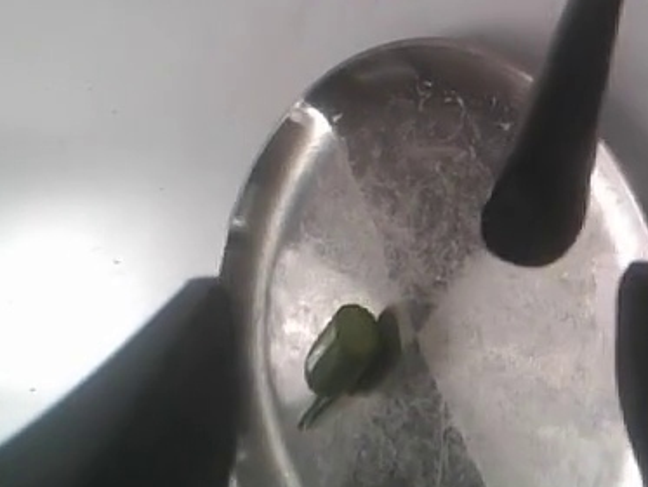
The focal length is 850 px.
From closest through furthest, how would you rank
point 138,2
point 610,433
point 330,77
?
1. point 610,433
2. point 330,77
3. point 138,2

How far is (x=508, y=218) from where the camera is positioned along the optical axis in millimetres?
150

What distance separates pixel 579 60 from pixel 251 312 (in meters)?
0.34

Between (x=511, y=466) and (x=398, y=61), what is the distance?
0.627ft

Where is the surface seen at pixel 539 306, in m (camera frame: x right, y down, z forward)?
(0.089, 0.026, 0.354)

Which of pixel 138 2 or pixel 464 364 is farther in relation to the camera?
pixel 138 2

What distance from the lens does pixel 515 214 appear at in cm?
15.0

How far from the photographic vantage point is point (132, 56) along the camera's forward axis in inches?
24.33

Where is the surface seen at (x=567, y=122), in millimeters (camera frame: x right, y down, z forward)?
(47, -23, 160)

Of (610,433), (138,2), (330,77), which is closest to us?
(610,433)

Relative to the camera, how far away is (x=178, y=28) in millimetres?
576

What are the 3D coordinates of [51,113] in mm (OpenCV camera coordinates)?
(-218, -105, 706)

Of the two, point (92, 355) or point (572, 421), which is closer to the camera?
point (572, 421)

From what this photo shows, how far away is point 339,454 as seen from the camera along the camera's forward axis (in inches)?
17.26

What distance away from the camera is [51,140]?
2.301 ft

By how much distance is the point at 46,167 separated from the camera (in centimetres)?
70.2

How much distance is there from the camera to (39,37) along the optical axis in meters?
0.73

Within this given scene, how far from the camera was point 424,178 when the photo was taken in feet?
1.32

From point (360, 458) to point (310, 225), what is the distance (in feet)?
0.40

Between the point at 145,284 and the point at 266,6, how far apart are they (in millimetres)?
202

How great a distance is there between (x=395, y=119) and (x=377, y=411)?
0.14 m

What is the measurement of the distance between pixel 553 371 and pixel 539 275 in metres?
0.04

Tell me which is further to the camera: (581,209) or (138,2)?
(138,2)
